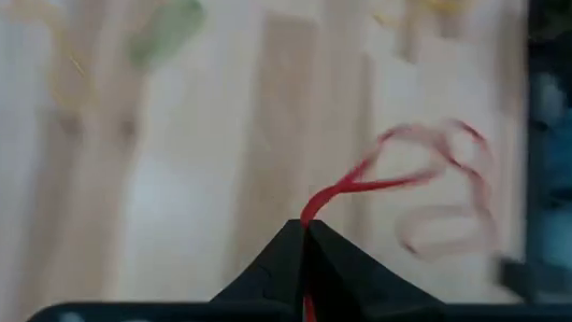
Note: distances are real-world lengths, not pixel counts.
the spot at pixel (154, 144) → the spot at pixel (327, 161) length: 6 inches.
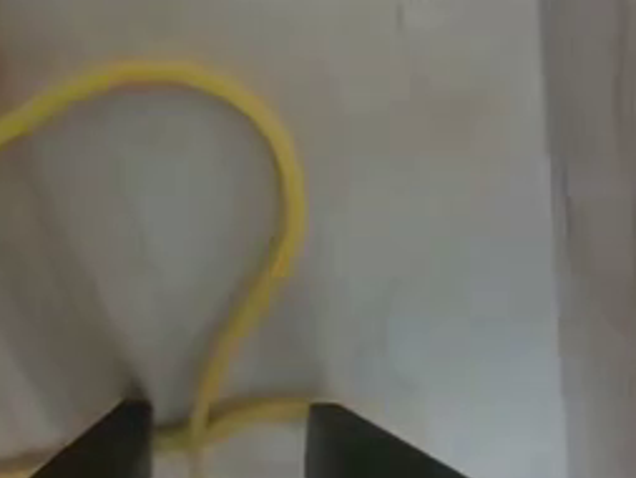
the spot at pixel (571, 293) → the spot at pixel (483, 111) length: 1 inch.
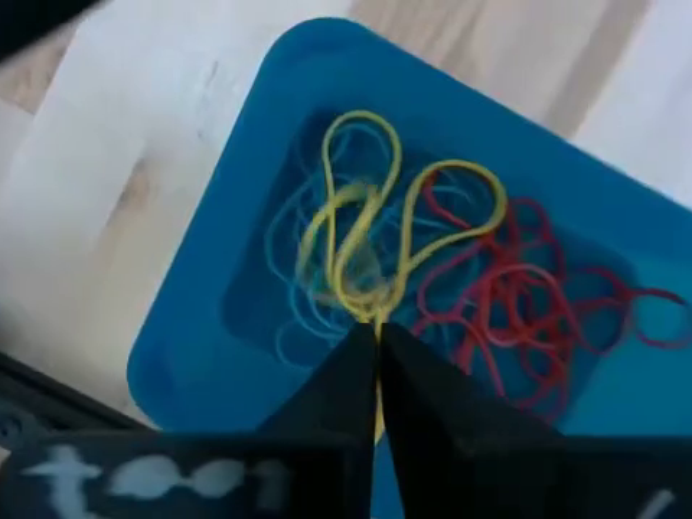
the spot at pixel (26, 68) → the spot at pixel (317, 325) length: 6 inches.
